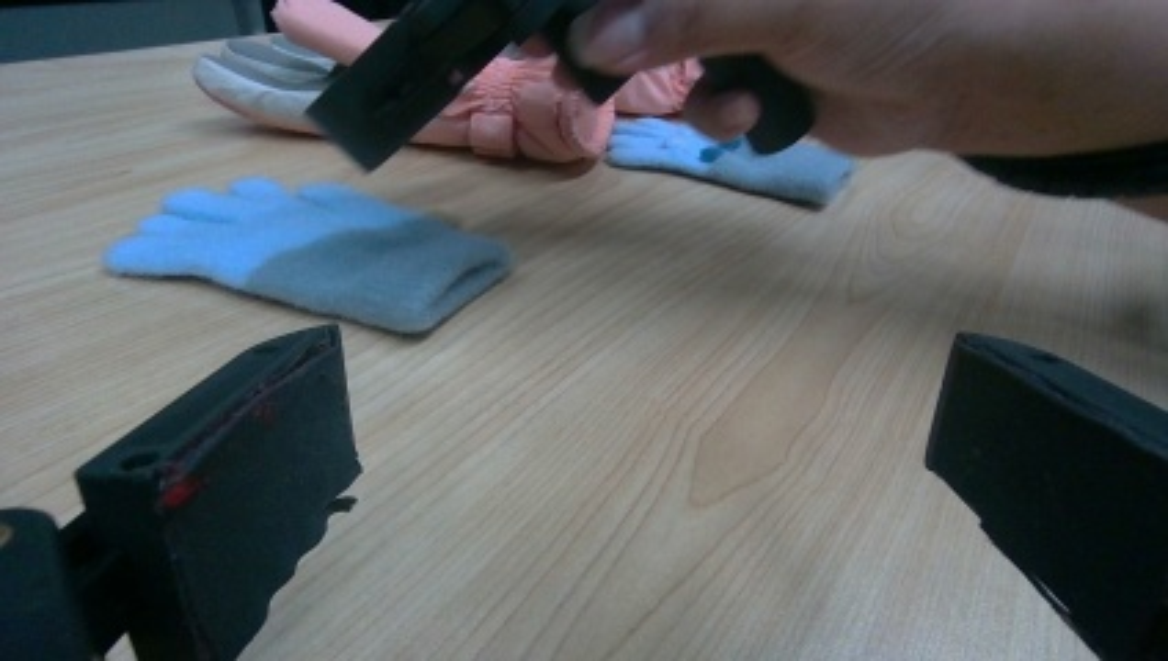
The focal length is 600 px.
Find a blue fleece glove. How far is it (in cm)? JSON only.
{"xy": [318, 249], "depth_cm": 21.0}
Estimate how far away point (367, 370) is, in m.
0.18
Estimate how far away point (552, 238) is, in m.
0.26
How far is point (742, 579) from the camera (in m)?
0.14
